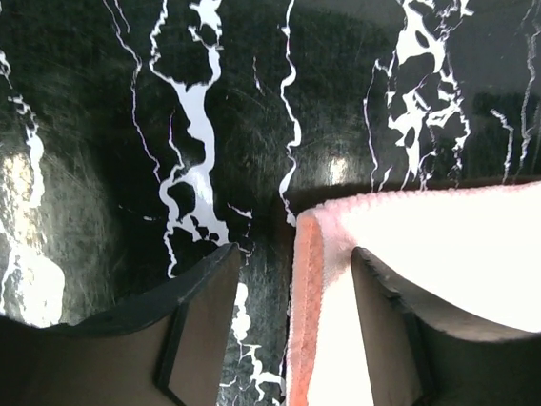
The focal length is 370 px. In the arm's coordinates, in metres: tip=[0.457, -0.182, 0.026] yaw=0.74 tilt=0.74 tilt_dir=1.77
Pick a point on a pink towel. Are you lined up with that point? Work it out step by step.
Pink towel: at (510, 253)
Going straight down, the gripper lands at: (280, 246)
Offset right in the image ≈ 0.135 m
Offset up in the image ≈ -0.019 m
Image right, in the arm's axes = (cos(yaw), sin(yaw)) = (cos(0.74), sin(0.74)) = (0.738, 0.674)
Image up, in the arm's axes = (-sin(yaw), cos(yaw)) = (-0.674, 0.738)
Move = offset right · image right + offset up · image up = 0.135 · (0.738, 0.674) + (-0.019) · (-0.674, 0.738) = (0.112, 0.077) m
Target = tip + move = (0.457, -0.182) + (0.112, 0.077) = (0.569, -0.105) m
Length of the move = √(0.112² + 0.077²) = 0.136 m
Lined up (within 0.02 m)? 0.136 ≥ 0.02, so no
